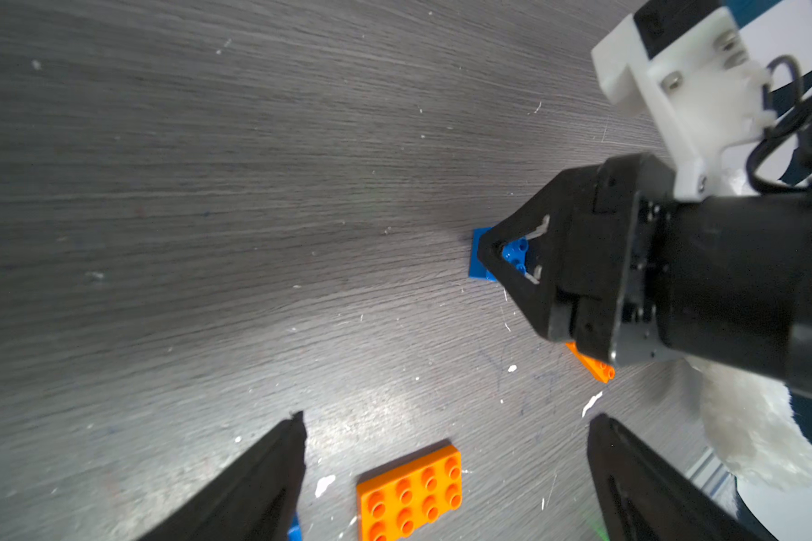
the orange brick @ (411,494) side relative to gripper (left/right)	left
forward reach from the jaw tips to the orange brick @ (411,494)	3.6 cm
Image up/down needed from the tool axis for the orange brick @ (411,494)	down
